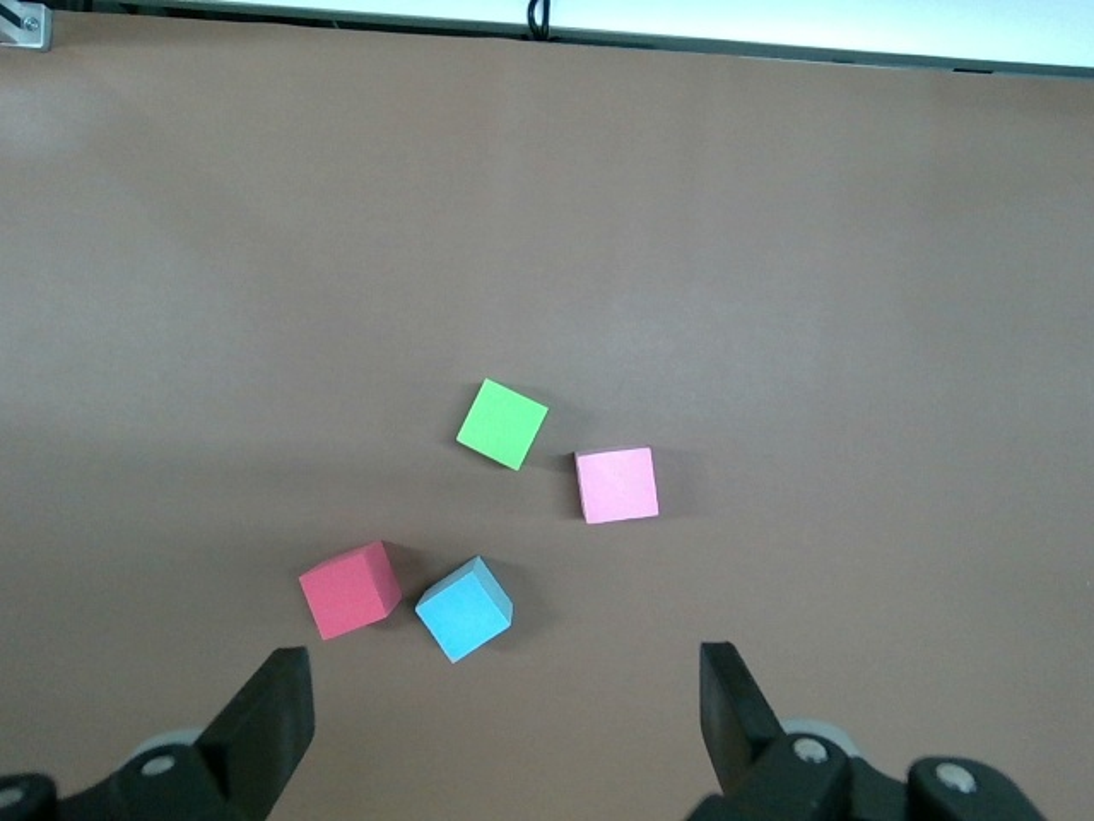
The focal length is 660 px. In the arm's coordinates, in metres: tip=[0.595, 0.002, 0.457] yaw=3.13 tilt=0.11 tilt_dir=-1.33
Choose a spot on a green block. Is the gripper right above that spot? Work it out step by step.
Green block: pixel (503, 419)
Where the gripper would land: (548, 473)
Error right in the picture ≈ -0.037 m
Error up in the picture ≈ 0.053 m
Picture right, in the arm's axes = (cos(yaw), sin(yaw)) = (cos(3.13), sin(3.13)) = (-1.000, 0.012)
Picture up, in the arm's axes = (-sin(yaw), cos(yaw)) = (-0.012, -1.000)
Move = error right * picture right + error up * picture up = -0.037 * (-1.000, 0.012) + 0.053 * (-0.012, -1.000) = (0.036, -0.053) m
New position = tip + move = (0.595, 0.002) + (0.036, -0.053) = (0.631, -0.051) m
Distance to move = sqrt(0.036^2 + (-0.053)^2) = 0.064 m
Lined up (within 0.02 m)? 0.064 >= 0.02, so no
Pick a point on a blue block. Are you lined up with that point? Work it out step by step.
Blue block: pixel (465, 608)
Where the gripper would land: (548, 473)
Error right in the picture ≈ -0.071 m
Error up in the picture ≈ -0.108 m
Picture right, in the arm's axes = (cos(yaw), sin(yaw)) = (cos(3.13), sin(3.13)) = (-1.000, 0.012)
Picture up, in the arm's axes = (-sin(yaw), cos(yaw)) = (-0.012, -1.000)
Move = error right * picture right + error up * picture up = -0.071 * (-1.000, 0.012) + (-0.108) * (-0.012, -1.000) = (0.072, 0.107) m
New position = tip + move = (0.595, 0.002) + (0.072, 0.107) = (0.667, 0.109) m
Distance to move = sqrt(0.072^2 + 0.107^2) = 0.129 m
Lined up (within 0.02 m)? 0.129 >= 0.02, so no
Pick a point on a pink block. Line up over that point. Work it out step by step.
Pink block: pixel (351, 590)
Where the gripper would land: (548, 473)
Error right in the picture ≈ -0.169 m
Error up in the picture ≈ -0.093 m
Picture right, in the arm's axes = (cos(yaw), sin(yaw)) = (cos(3.13), sin(3.13)) = (-1.000, 0.012)
Picture up, in the arm's axes = (-sin(yaw), cos(yaw)) = (-0.012, -1.000)
Move = error right * picture right + error up * picture up = -0.169 * (-1.000, 0.012) + (-0.093) * (-0.012, -1.000) = (0.170, 0.091) m
New position = tip + move = (0.595, 0.002) + (0.170, 0.091) = (0.765, 0.093) m
Distance to move = sqrt(0.170^2 + 0.091^2) = 0.193 m
Already lined up (within 0.02 m)? 0.193 >= 0.02, so no
